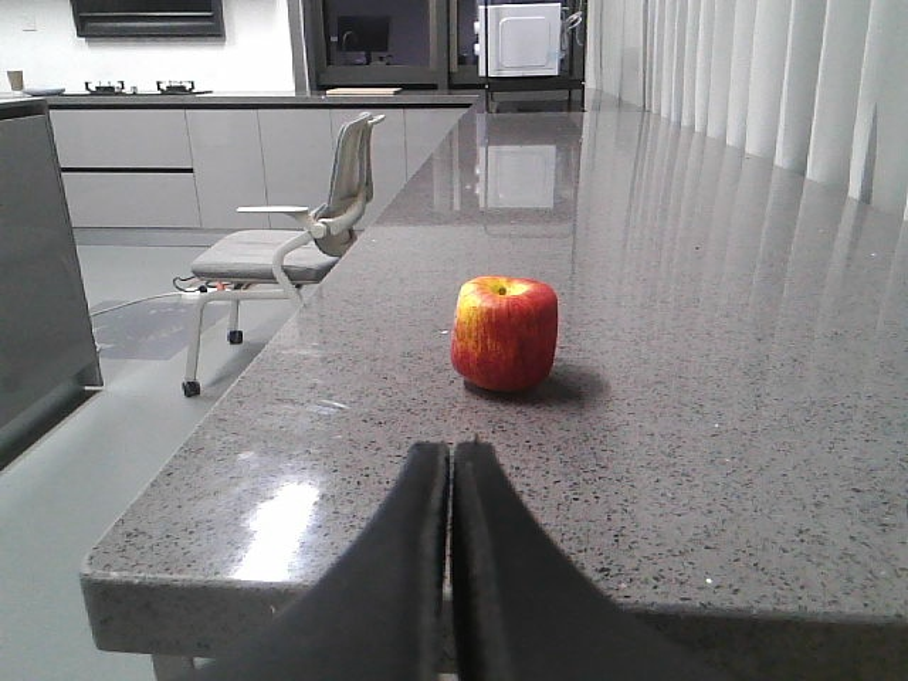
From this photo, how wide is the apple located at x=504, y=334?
6.6 cm.

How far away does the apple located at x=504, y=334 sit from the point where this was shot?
42.1 cm.

